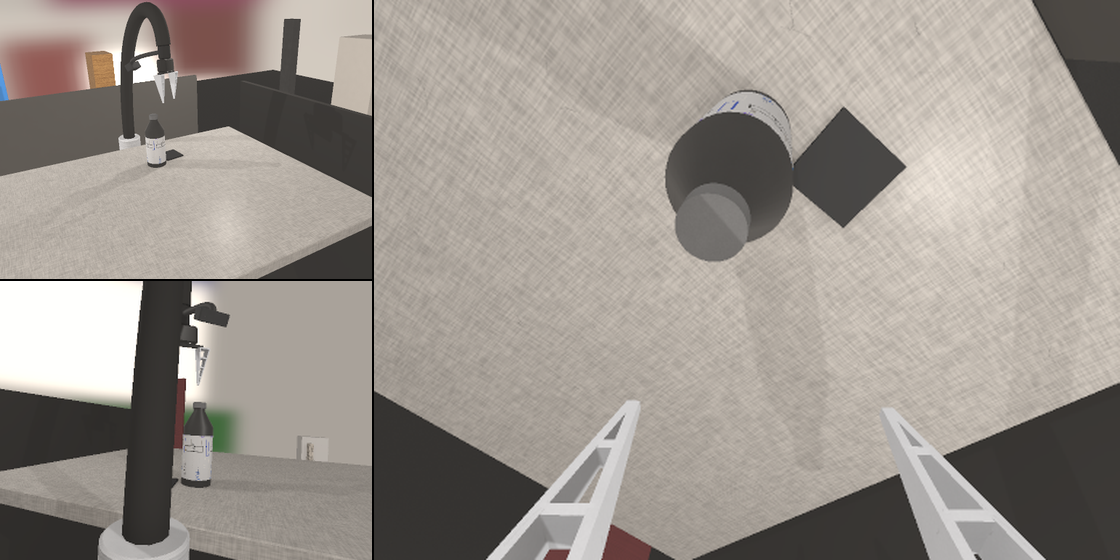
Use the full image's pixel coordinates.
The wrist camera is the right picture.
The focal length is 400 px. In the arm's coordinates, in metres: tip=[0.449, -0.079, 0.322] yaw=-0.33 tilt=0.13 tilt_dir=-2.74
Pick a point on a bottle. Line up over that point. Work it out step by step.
Bottle: at (734, 165)
Going straight down, the gripper lands at: (776, 198)
Offset right in the picture ~ -0.022 m
Offset up in the picture ~ 0.067 m
Picture right, in the arm's axes = (cos(yaw), sin(yaw)) = (cos(-0.33), sin(-0.33)) = (0.946, -0.324)
Picture up, in the arm's axes = (-sin(yaw), cos(yaw)) = (0.324, 0.946)
Move = offset right * picture right + offset up * picture up = -0.022 * (0.946, -0.324) + 0.067 * (0.324, 0.946) = (0.001, 0.071) m
Target = tip + move = (0.449, -0.079) + (0.001, 0.071) = (0.450, -0.008) m
Length of the move = sqrt(0.001**2 + 0.071**2) = 0.071 m
Lined up to begin with (within 0.02 m)? 0.071 >= 0.02, so no
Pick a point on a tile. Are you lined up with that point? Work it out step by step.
Tile: at (845, 168)
Going straight down, the gripper lands at: (776, 198)
Offset right in the picture ~ 0.053 m
Offset up in the picture ~ 0.032 m
Picture right, in the arm's axes = (cos(yaw), sin(yaw)) = (cos(-0.33), sin(-0.33)) = (0.946, -0.324)
Picture up, in the arm's axes = (-sin(yaw), cos(yaw)) = (0.324, 0.946)
Move = offset right * picture right + offset up * picture up = 0.053 * (0.946, -0.324) + 0.032 * (0.324, 0.946) = (0.061, 0.013) m
Target = tip + move = (0.449, -0.079) + (0.061, 0.013) = (0.510, -0.066) m
Length of the move = sqrt(0.061**2 + 0.013**2) = 0.062 m
Lined up (within 0.02 m)? 0.062 >= 0.02, so no
